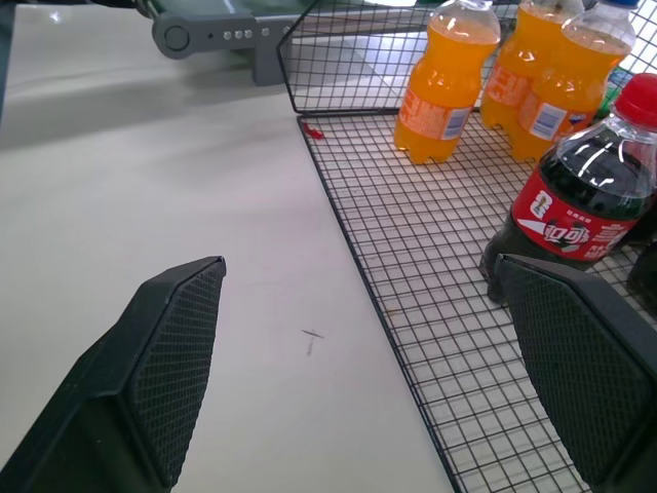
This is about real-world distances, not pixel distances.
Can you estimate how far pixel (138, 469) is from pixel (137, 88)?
425 mm
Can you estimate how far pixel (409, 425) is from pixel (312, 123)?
290 mm
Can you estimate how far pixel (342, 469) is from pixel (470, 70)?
289 mm
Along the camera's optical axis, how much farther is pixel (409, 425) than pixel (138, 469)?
159 mm
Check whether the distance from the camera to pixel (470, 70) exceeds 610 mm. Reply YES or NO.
NO
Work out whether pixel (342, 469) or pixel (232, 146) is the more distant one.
pixel (232, 146)
